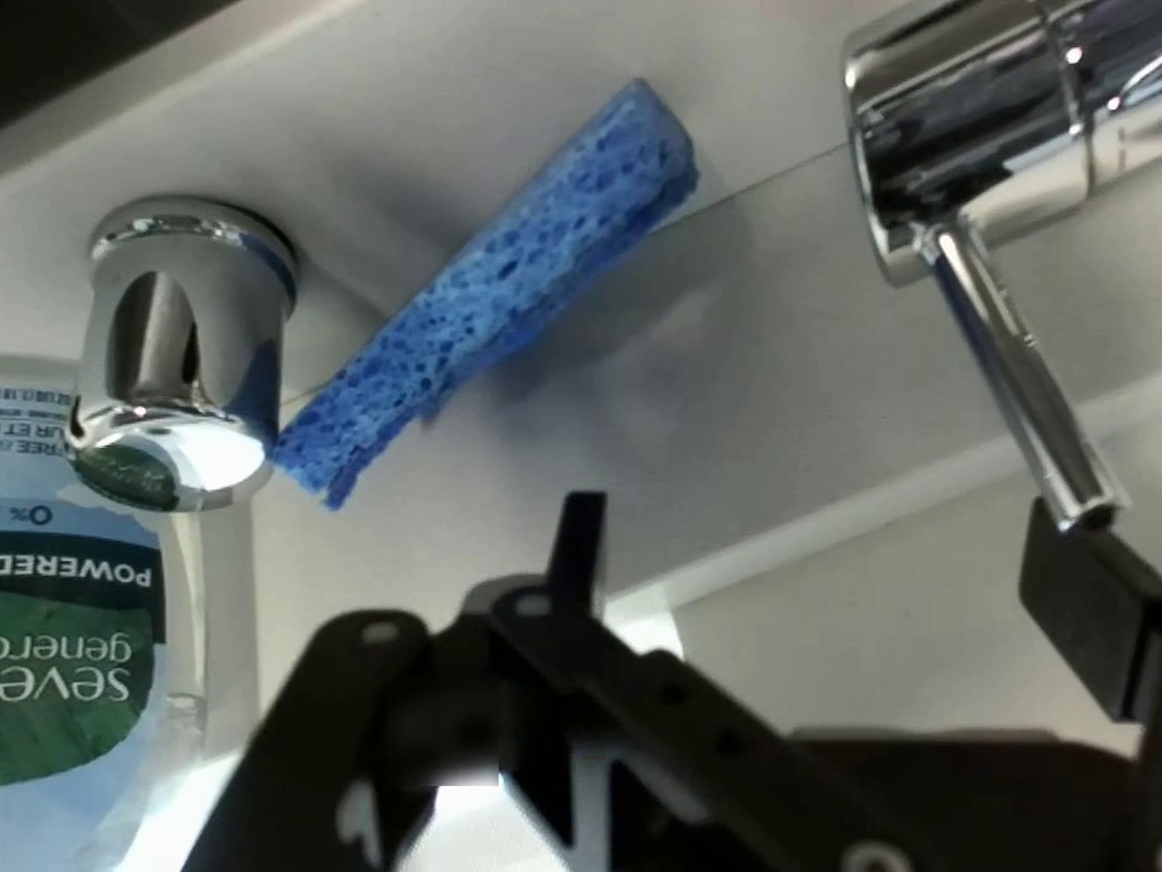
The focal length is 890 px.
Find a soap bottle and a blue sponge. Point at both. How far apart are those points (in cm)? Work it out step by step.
Soap bottle: at (39, 619), depth ≈ 19.6 cm
Blue sponge: at (620, 177), depth ≈ 16.2 cm
Difference in the image plane ≈ 15.6 cm
Depth difference = 19.6 - 16.2 = 3.4 cm
Distance = √(difference in the image plane² + depth difference²) = √(15.6² + 3.4²) = 16.0 cm
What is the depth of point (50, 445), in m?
0.219
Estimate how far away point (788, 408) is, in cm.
22.0
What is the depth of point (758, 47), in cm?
21.4
